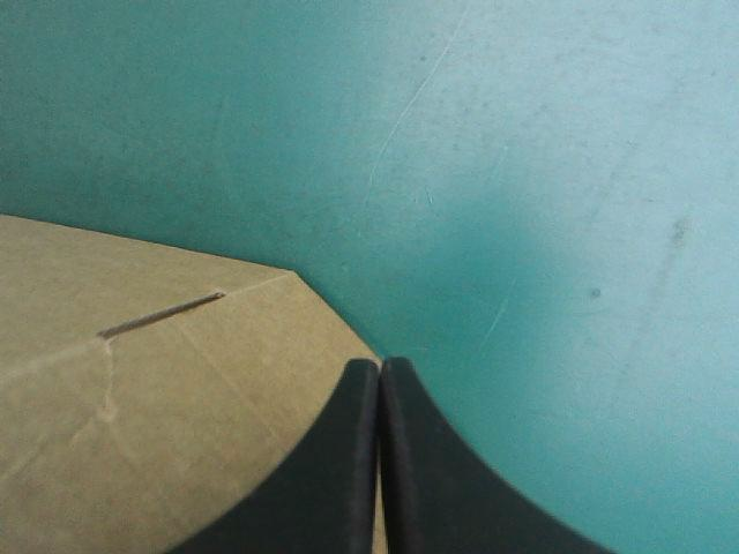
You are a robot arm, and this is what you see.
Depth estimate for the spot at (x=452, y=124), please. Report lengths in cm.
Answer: 23.2cm.
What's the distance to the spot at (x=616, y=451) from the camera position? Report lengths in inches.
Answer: 9.2in.
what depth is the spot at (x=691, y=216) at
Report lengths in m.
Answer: 0.218m.
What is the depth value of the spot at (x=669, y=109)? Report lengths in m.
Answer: 0.216m.
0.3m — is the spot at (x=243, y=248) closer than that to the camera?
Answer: Yes.
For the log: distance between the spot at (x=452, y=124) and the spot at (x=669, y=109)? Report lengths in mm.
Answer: 80mm.
